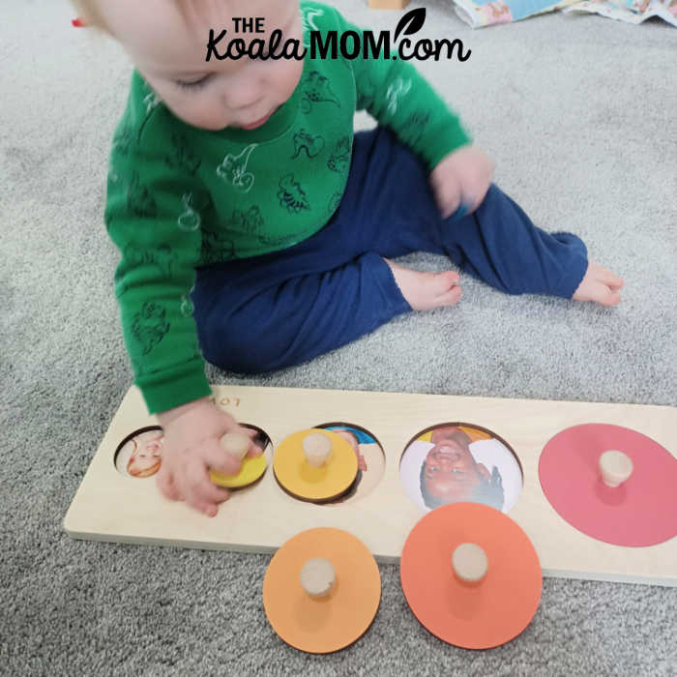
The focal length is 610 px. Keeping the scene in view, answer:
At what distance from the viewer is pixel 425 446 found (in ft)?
1.88

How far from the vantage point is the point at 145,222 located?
53 centimetres

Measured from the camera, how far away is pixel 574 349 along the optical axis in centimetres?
67

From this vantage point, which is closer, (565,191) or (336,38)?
(336,38)

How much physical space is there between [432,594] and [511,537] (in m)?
0.08

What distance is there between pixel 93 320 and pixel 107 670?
0.42 metres

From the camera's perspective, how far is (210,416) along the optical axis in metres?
0.55

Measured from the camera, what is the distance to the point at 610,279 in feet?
2.32

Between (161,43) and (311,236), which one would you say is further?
(311,236)

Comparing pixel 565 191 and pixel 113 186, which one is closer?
pixel 113 186

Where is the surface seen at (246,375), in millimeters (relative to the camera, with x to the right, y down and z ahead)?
(-103, 42, 675)

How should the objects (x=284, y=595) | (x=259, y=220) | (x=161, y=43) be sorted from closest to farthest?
(x=161, y=43)
(x=284, y=595)
(x=259, y=220)

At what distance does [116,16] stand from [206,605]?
44cm

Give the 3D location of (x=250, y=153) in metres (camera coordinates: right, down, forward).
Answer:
(-0.08, -0.17, 0.56)

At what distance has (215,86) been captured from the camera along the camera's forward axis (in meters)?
0.43

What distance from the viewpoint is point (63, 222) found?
2.95 feet

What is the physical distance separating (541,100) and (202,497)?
93 centimetres

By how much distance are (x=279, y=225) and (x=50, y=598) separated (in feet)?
1.31

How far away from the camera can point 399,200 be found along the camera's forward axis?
0.72m

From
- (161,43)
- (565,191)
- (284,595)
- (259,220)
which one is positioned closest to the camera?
(161,43)

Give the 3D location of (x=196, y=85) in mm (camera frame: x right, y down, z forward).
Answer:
(-101, -180, 431)

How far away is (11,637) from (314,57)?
586mm

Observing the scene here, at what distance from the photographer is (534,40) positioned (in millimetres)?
1276
